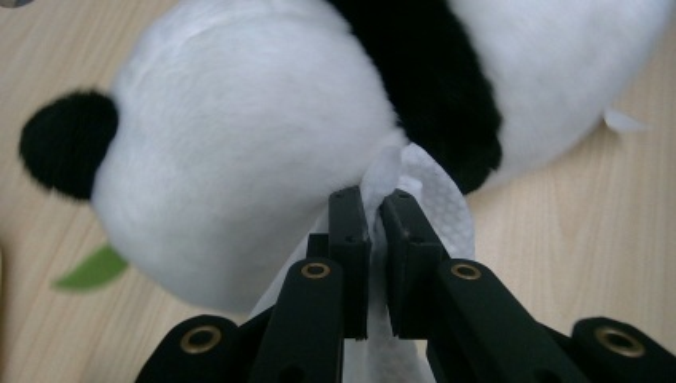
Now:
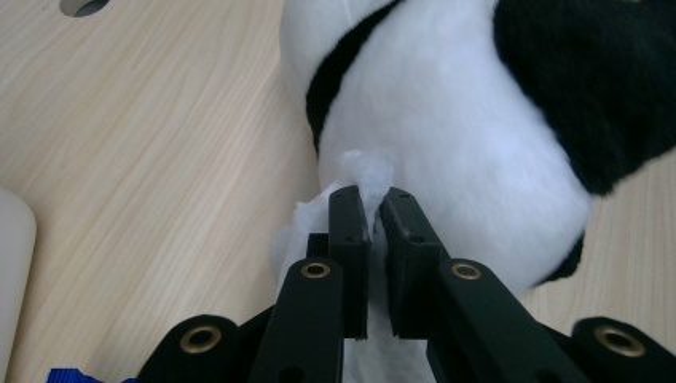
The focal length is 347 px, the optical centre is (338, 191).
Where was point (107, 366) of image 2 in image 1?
out of view
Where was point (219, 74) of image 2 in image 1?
hidden
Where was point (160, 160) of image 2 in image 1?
hidden
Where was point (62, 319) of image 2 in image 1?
[42, 347]
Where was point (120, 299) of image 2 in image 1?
[99, 320]
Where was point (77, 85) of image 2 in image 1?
[24, 89]
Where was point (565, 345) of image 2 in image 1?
on the gripper
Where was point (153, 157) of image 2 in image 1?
hidden
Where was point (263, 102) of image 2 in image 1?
hidden
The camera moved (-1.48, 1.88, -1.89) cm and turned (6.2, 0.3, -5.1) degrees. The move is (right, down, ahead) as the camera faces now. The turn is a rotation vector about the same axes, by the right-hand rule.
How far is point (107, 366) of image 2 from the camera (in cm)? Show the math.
In image 1: out of view, so can't triangulate
Depth by eye ~ 20.0 cm
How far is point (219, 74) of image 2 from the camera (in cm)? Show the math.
In image 1: hidden, so can't triangulate
Depth by eye ~ 28.3 cm
